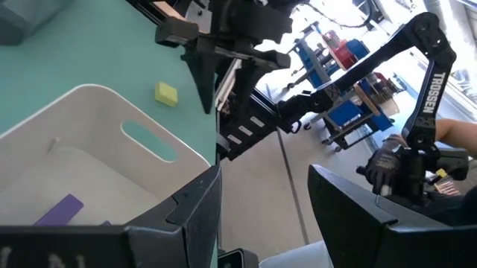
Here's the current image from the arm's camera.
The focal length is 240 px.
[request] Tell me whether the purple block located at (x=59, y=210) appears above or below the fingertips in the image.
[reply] below
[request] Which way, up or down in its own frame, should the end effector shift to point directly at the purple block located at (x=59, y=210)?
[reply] down
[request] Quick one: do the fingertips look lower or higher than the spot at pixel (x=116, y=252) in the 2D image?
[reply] higher
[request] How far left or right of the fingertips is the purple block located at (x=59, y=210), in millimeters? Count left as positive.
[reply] 141
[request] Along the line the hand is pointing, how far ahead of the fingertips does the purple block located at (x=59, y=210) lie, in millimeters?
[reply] 48
